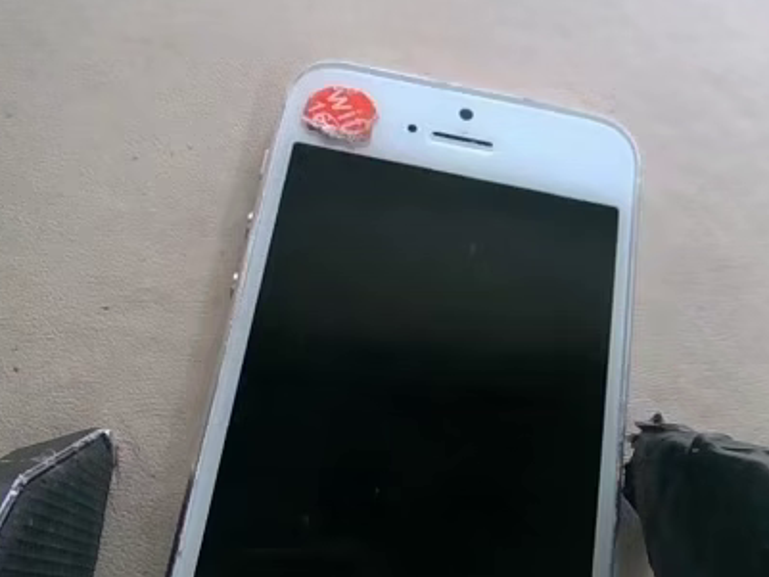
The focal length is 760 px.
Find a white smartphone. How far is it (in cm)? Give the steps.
Position in the image: (415, 474)
Edge pixels: (199, 457), (615, 488)
Size in the image = √((615 - 199)² + (488 - 457)²) = 417 px
Real size ≈ 5.7 cm
Distance = focal length · real size / size in the image = 760 · 5.7 / 417 = 10.4 cm
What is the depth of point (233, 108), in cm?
12.3
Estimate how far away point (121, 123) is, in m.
0.121
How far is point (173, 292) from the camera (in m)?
0.113
